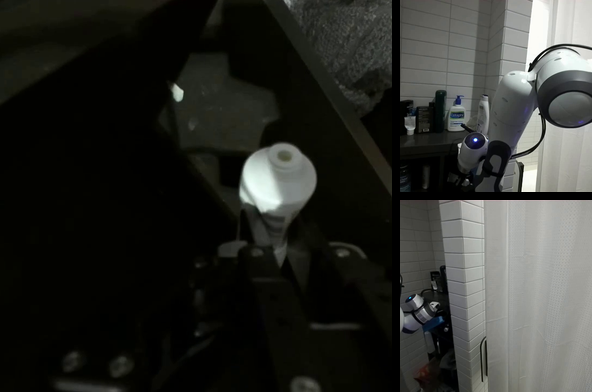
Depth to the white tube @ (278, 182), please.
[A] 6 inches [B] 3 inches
[A] 6 inches
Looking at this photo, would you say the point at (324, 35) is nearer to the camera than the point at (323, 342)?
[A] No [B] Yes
[A] No
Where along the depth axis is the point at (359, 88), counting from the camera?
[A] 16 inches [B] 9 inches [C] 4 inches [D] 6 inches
[A] 16 inches
